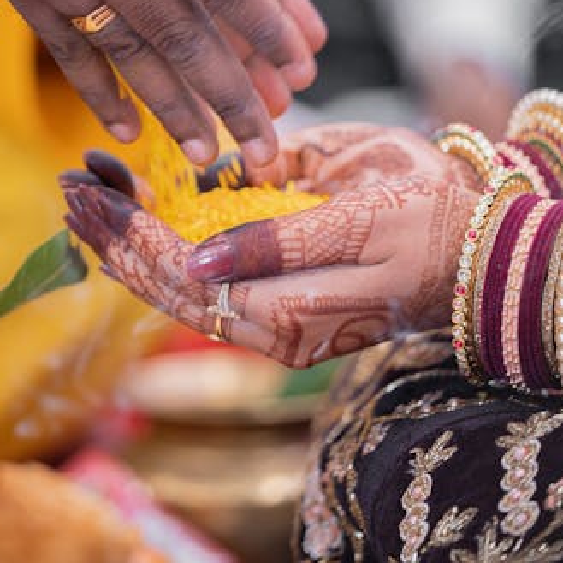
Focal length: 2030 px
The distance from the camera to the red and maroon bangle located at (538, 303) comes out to 57 centimetres.
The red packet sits 86 centimetres from the camera.
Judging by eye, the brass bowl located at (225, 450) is 90 centimetres from the camera.
